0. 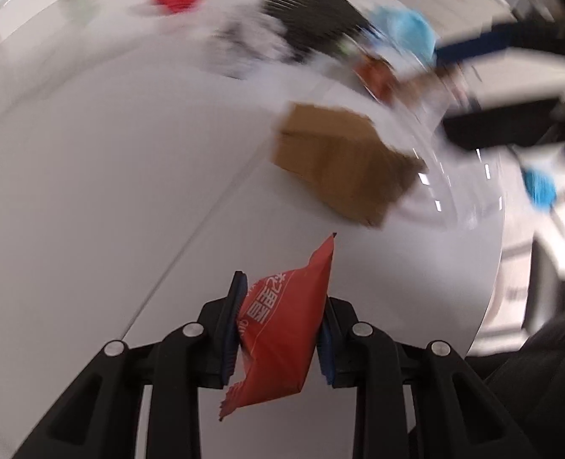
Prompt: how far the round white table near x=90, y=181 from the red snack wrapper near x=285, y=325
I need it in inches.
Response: Roughly 6.9 inches

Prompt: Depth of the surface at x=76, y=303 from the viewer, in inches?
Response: Roughly 5.1 inches

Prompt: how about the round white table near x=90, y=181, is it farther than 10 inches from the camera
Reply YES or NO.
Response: NO

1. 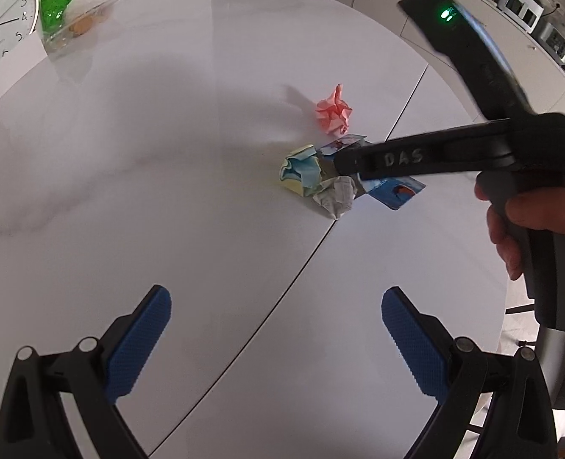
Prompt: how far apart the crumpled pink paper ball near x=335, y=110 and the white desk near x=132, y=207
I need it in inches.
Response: Roughly 8.8 inches

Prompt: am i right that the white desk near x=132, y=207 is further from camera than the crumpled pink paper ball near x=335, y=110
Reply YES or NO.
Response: NO

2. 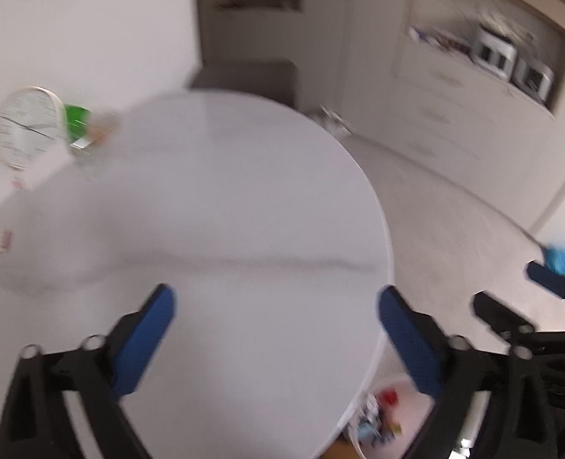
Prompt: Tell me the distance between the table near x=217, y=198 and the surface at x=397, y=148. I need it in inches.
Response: Roughly 70.8 inches

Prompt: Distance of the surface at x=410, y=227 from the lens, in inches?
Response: Roughly 57.3 inches

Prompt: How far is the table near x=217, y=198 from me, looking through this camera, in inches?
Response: Roughly 19.9 inches

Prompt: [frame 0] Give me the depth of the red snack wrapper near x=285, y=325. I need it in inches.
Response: Roughly 3.5 inches

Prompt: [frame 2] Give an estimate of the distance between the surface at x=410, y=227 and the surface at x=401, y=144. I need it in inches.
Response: Roughly 29.7 inches

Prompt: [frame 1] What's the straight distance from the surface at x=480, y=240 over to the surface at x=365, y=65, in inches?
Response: Roughly 12.0 inches

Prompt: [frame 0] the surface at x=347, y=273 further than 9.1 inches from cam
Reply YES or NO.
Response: NO

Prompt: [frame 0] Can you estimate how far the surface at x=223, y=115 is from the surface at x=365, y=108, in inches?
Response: Roughly 5.4 inches

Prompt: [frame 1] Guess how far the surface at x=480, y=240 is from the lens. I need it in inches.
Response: Roughly 9.5 inches

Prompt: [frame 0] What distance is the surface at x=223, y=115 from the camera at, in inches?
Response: Roughly 7.7 inches

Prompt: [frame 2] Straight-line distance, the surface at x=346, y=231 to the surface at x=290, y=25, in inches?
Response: Roughly 78.8 inches

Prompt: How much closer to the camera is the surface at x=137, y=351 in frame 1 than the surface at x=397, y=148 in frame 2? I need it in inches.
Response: 70.0 inches

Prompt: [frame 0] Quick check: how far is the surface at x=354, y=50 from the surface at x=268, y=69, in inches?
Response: Roughly 3.7 inches

